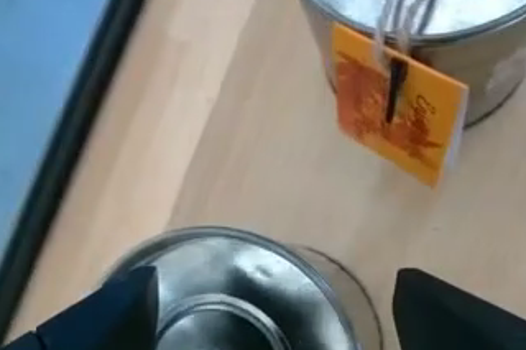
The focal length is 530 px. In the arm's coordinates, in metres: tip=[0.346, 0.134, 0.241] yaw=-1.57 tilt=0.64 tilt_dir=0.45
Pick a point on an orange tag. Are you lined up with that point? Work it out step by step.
Orange tag: pixel (403, 105)
Spot straight below the gripper: (284, 292)
Error right in the picture: about 0.028 m
Error up in the picture: about 0.048 m
Picture right, in the arm's axes = (cos(yaw), sin(yaw)) = (cos(-1.57), sin(-1.57)) = (0.001, -1.000)
Picture up, in the arm's axes = (-sin(yaw), cos(yaw)) = (1.000, 0.001)
Move = error right * picture right + error up * picture up = 0.028 * (0.001, -1.000) + 0.048 * (1.000, 0.001) = (0.048, -0.028) m
Target = tip + move = (0.346, 0.134) + (0.048, -0.028) = (0.394, 0.106) m
Length of the move = sqrt(0.048^2 + (-0.028)^2) = 0.056 m
Lined up (within 0.02 m)? 0.056 >= 0.02, so no
